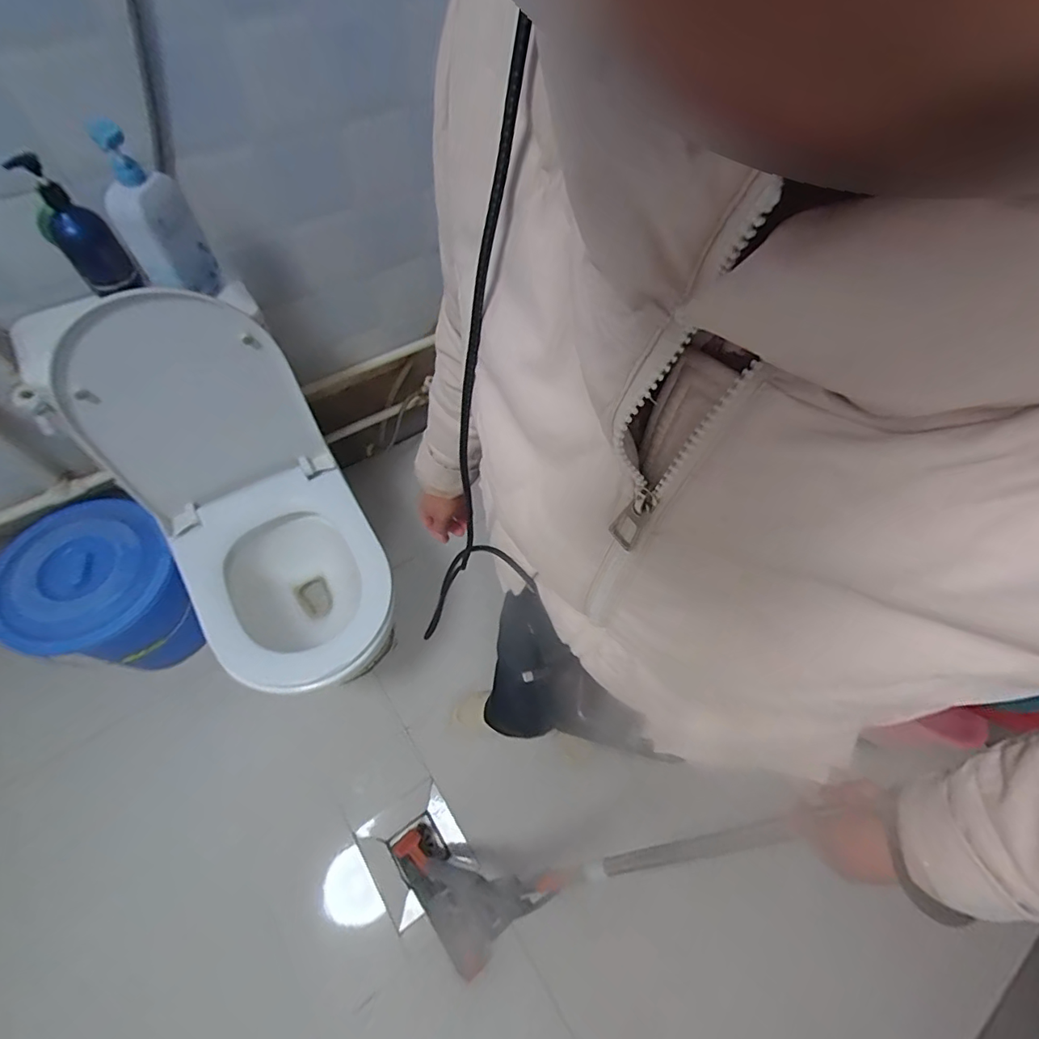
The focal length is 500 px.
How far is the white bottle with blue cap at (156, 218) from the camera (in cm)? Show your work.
Edges: (101, 118), (195, 292)
True size ≈ 28.4 cm
Size in the image = √((195 − 101)² + (292 − 118)²) = 198 px
Depth = focal length × true size / size in the image = 500 × 28.4 / 198 = 71.7 cm
